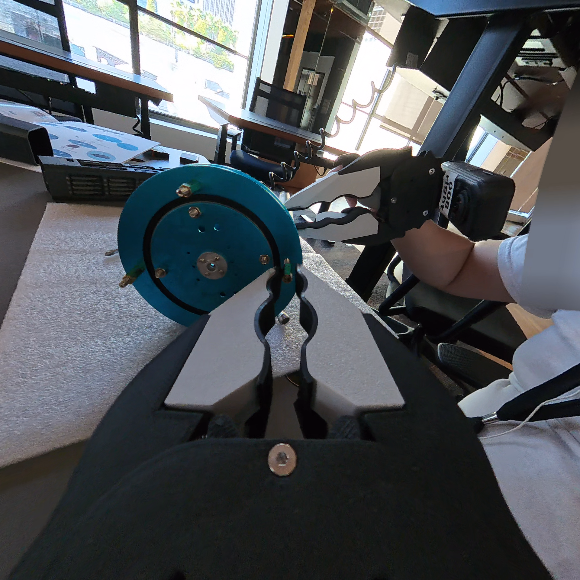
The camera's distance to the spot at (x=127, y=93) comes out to 41.0 inches.
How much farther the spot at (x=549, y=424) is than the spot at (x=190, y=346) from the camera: 5.7 inches.
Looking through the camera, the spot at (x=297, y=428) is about 6.2 inches away.
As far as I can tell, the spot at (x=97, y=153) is 16.7 inches from the camera.
